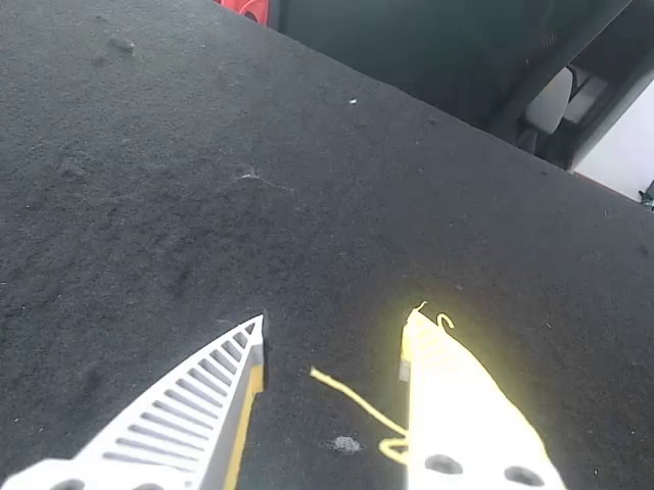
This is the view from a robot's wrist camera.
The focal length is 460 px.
Relative to the camera, the spot at pixel x=603, y=242 sits at a depth of 39.8 cm.
Relative to the camera, the spot at pixel x=261, y=204 sits at a depth of 32.8 cm.
Relative to the camera, the spot at pixel x=514, y=74 sits at a depth of 66.8 cm.
Relative to the camera, the spot at pixel x=514, y=356 sits at a depth of 29.5 cm.
Relative to the camera, the spot at pixel x=252, y=176 sits at a depth of 34.6 cm.
Relative to the camera, the spot at pixel x=602, y=344 sits at a depth of 32.0 cm.
Measured from the camera, the spot at pixel x=242, y=319 is 26.5 cm away.
